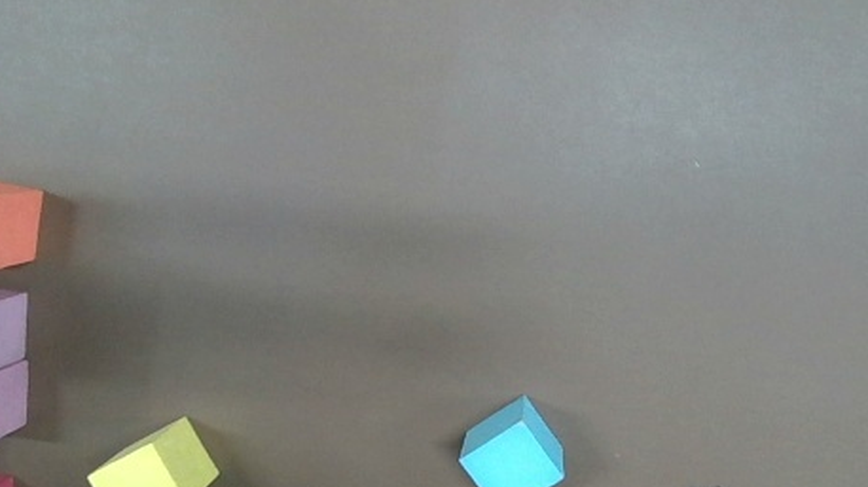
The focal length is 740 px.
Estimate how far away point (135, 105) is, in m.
0.609
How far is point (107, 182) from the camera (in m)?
0.618
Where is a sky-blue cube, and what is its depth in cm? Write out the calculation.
Position in the image: (512, 459)
Opposite edges: (474, 483), (551, 431)
Size in the image = √((551 - 474)² + (483 - 431)²) = 93 px
True size ≈ 7.5 cm
Depth = focal length × true size / size in the image = 740 × 7.5 / 93 = 59.7 cm
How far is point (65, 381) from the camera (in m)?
0.641
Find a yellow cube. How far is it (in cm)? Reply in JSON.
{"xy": [160, 474], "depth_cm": 58.4}
